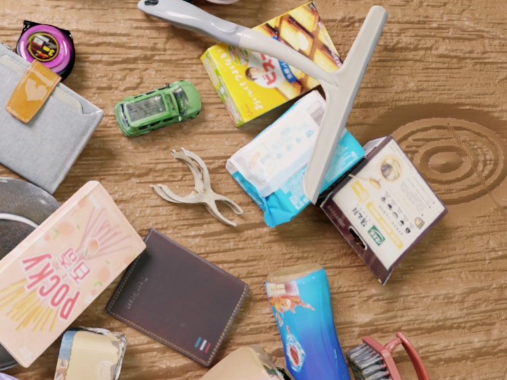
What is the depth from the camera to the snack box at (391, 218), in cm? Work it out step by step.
Edge pixels: (391, 135), (381, 283)
True size parallel to the image plane ~ 16.4 cm
Size in pixels = sqrt((391 - 381)**2 + (283 - 135)**2) = 148 px
Focal length ~ 620 px
Depth = focal length * true size / size in pixels = 620 * 16.4 / 148 = 68.7 cm
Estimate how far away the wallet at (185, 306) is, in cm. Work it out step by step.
Edge pixels: (125, 270), (230, 328)
True size parallel to the image plane ~ 12.1 cm
Size in pixels = sqrt((230 - 125)**2 + (328 - 270)**2) = 120 px
Depth = focal length * true size / size in pixels = 620 * 12.1 / 120 = 62.5 cm
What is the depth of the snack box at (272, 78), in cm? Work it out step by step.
Edge pixels: (215, 89), (328, 32)
True size parallel to the image plane ~ 13.8 cm
Size in pixels = sqrt((328 - 215)**2 + (89 - 32)**2) = 127 px
Depth = focal length * true size / size in pixels = 620 * 13.8 / 127 = 67.4 cm
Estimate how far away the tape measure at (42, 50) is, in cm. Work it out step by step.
Edge pixels: (17, 42), (75, 60)
True size parallel to the image plane ~ 5.9 cm
Size in pixels = sqrt((75 - 17)**2 + (60 - 42)**2) = 61 px
Depth = focal length * true size / size in pixels = 620 * 5.9 / 61 = 60.0 cm
